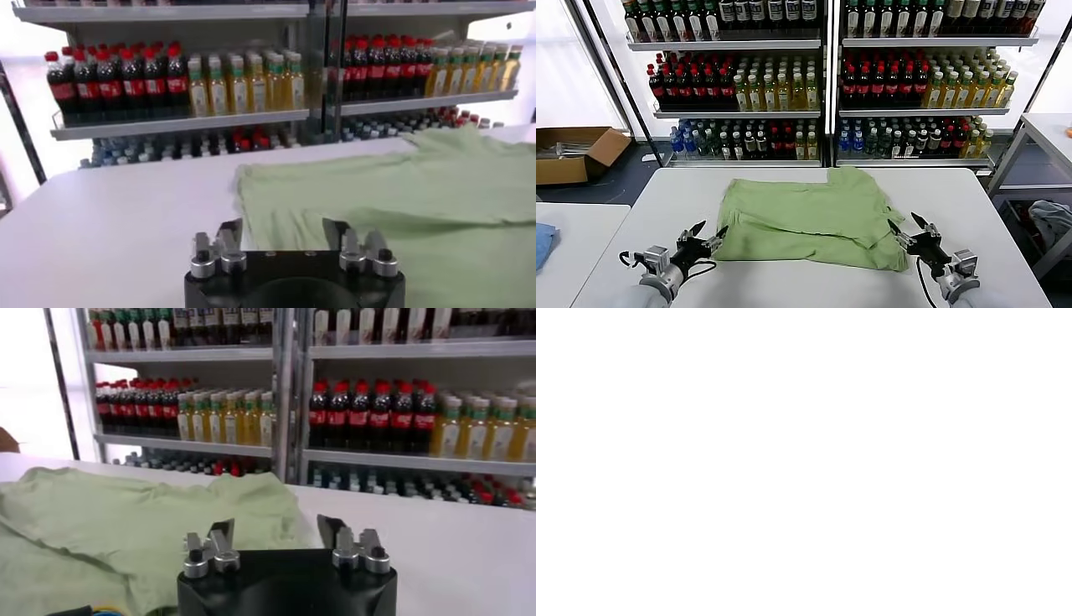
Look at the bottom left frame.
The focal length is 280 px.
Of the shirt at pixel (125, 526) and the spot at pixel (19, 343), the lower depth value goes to the shirt at pixel (125, 526).
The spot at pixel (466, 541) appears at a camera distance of thirty-four centimetres.
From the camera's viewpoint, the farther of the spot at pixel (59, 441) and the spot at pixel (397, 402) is the spot at pixel (59, 441).
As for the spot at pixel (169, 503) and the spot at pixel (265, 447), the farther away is the spot at pixel (265, 447).
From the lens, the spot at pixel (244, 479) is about fifty centimetres away.
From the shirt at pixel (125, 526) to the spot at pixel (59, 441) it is two hundred forty-eight centimetres.
